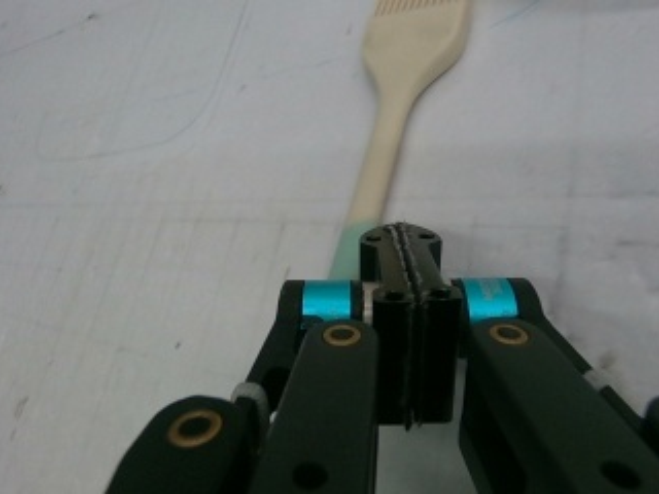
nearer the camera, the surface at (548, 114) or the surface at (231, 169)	The surface at (548, 114).
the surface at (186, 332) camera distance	144mm.
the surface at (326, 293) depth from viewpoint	80mm.
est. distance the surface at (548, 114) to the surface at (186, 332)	121mm.
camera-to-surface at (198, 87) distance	191mm.
